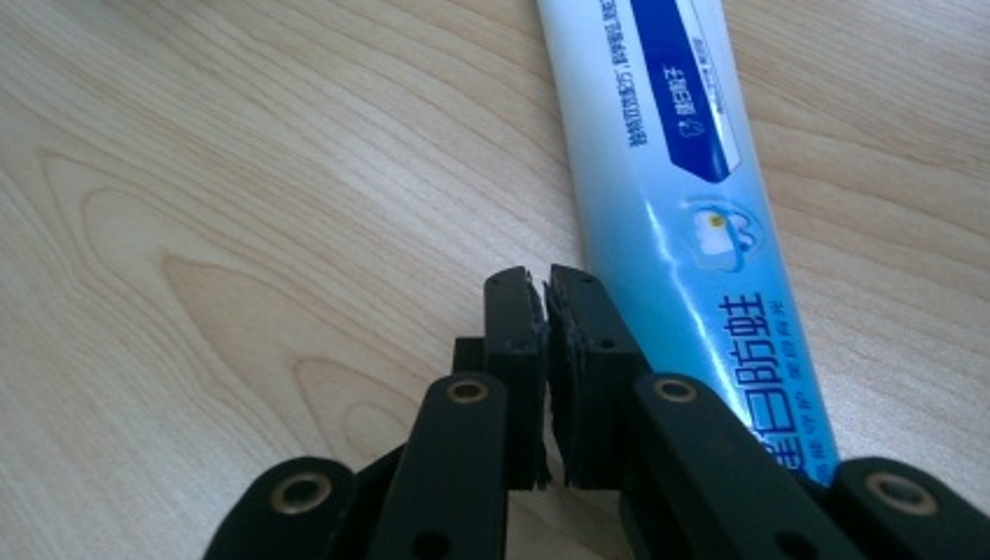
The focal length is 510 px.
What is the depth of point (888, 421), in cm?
11.0
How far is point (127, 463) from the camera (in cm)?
13.3
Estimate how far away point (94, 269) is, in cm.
15.5
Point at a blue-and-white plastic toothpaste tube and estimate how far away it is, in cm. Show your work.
Position in the image: (682, 250)
Endpoints: (589, 265), (770, 219)
Size in the image = sqrt((770 - 589)**2 + (265 - 219)**2) = 187 px
True size ~ 3.7 cm
Depth = focal length * true size / size in the image = 510 * 3.7 / 187 = 10.1 cm
